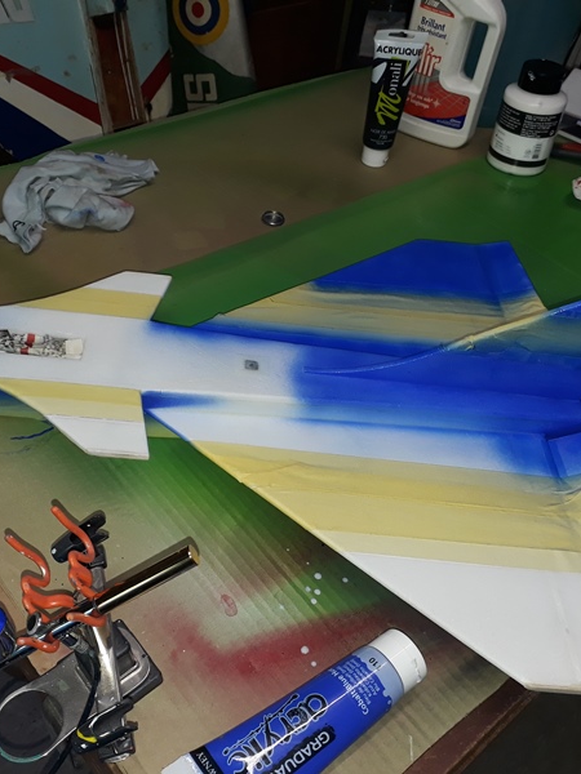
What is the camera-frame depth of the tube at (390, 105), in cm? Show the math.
Edges: (399, 29), (383, 166)
Physical span across the view ≈ 15.8 cm
Span in pixels = sqrt((399 - 383)^2 + (166 - 29)^2) = 138 px
Focal length ≈ 810 px
Depth = focal length * physical span / span in pixels = 810 * 15.8 / 138 = 92.7 cm
